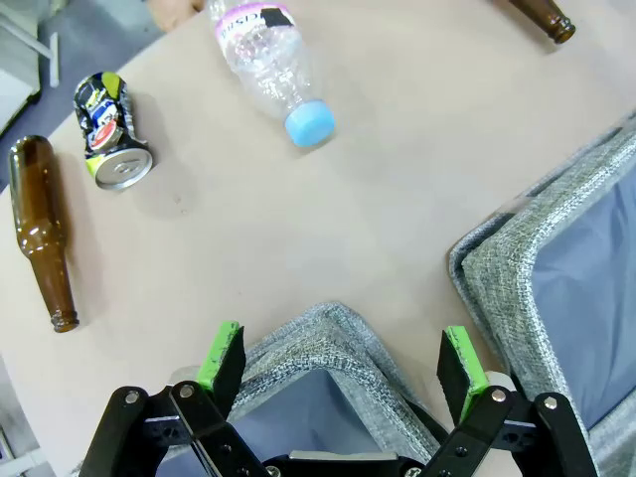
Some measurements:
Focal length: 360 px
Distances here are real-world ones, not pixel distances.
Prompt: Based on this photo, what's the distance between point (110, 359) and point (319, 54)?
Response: Straight line: 30.5cm.

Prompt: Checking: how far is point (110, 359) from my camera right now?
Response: That's 25.8cm.

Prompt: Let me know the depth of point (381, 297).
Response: About 23.7cm from the camera.

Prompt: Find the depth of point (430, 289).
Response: It's roughly 23.3cm from the lens.

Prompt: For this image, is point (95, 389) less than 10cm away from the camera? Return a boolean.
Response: false

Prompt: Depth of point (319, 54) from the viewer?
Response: Close to 25.5cm.

